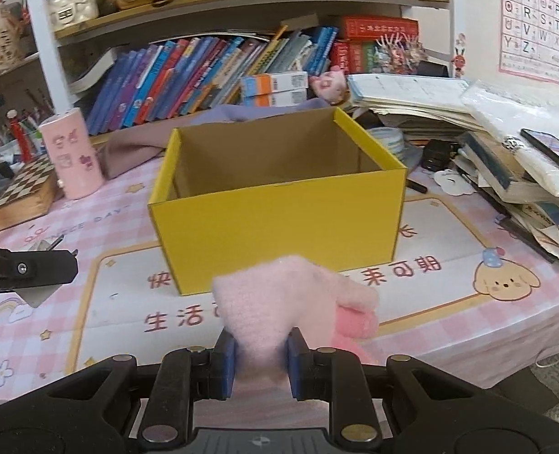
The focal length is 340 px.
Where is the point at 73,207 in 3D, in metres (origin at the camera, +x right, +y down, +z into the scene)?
(-0.371, -0.042, 0.534)

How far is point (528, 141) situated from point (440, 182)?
16.8cm

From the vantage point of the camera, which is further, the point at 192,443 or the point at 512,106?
the point at 512,106

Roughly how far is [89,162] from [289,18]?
0.581 m

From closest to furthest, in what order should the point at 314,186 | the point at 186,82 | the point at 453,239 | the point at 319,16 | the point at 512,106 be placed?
the point at 314,186 → the point at 453,239 → the point at 512,106 → the point at 186,82 → the point at 319,16

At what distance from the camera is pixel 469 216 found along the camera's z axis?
17.05 inches

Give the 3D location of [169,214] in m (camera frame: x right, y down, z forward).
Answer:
(-0.096, -0.011, 0.287)

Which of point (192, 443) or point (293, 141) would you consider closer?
point (192, 443)

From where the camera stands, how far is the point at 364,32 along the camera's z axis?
0.736 m

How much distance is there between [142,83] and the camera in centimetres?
70.4

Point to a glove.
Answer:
(297,301)

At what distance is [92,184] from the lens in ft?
1.840

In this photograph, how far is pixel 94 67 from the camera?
0.616 metres

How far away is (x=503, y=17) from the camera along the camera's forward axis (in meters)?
0.888

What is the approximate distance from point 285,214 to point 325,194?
4.0 centimetres

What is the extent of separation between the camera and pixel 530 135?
0.383 m

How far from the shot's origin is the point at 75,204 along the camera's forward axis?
545 millimetres

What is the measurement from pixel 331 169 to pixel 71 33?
2.004 feet
